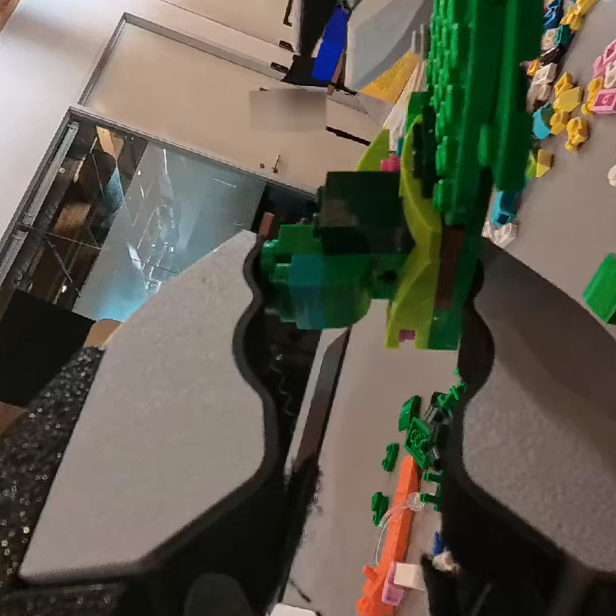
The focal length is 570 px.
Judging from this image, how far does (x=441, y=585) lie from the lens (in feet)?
0.69

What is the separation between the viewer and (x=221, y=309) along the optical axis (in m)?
0.10

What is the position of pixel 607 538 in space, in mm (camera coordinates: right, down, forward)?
(34, 26, 63)

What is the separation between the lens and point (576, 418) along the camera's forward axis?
78mm

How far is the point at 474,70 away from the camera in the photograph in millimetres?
75

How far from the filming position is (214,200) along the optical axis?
4379 millimetres

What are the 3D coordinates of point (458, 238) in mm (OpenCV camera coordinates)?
(27, -13, 98)

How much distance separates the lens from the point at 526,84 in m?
0.07

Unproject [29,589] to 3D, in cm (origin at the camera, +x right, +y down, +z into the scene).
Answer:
(-2.8, 2.9, 6.4)

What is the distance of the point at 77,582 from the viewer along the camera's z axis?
0.212 feet

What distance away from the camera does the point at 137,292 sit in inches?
161.74

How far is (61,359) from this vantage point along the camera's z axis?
1.68m
